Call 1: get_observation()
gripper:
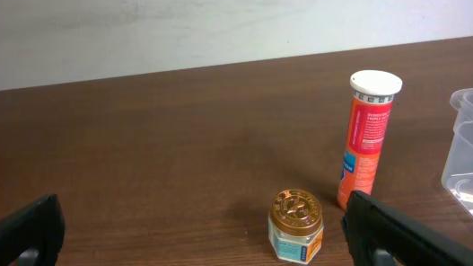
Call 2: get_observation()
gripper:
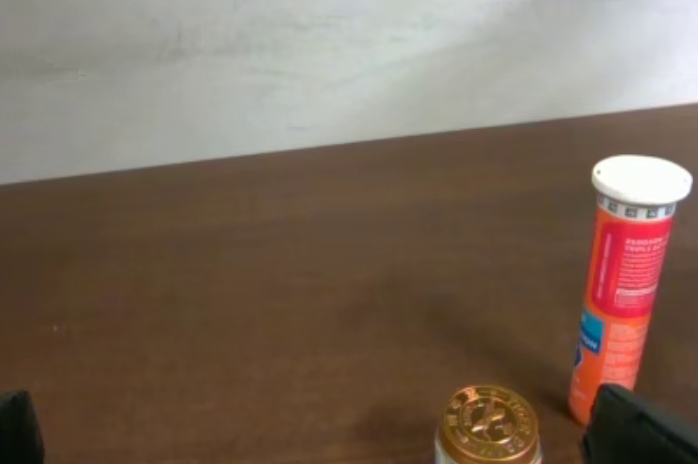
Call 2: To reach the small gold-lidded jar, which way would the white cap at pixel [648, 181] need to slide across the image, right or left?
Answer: left
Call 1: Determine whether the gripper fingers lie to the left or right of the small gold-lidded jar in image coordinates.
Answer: left
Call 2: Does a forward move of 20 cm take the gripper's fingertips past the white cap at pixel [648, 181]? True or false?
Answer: true
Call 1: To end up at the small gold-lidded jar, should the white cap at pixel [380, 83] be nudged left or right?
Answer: left
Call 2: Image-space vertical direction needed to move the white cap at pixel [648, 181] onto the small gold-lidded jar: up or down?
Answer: down
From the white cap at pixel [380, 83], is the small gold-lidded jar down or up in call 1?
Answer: down
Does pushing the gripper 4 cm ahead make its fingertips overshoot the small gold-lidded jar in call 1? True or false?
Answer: false
